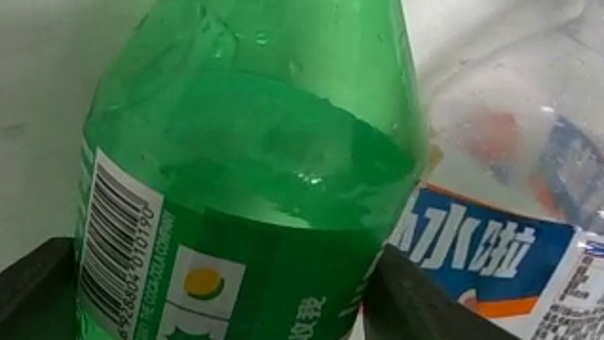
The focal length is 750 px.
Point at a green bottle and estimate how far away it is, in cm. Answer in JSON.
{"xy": [255, 137], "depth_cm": 10.9}
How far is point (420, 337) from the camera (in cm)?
9.4
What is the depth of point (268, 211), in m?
0.109
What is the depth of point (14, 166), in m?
0.153
